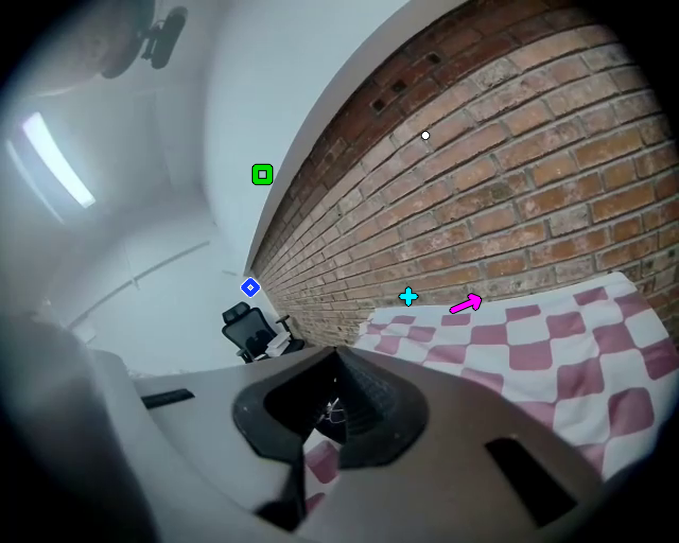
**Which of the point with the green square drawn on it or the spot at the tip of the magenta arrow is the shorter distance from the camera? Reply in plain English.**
I'd say the spot at the tip of the magenta arrow.

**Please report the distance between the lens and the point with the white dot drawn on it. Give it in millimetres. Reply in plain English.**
I'd estimate 294mm.

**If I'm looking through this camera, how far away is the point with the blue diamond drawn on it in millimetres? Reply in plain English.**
Approximately 2123mm.

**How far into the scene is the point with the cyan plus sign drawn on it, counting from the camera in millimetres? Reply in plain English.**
Somewhere near 553mm.

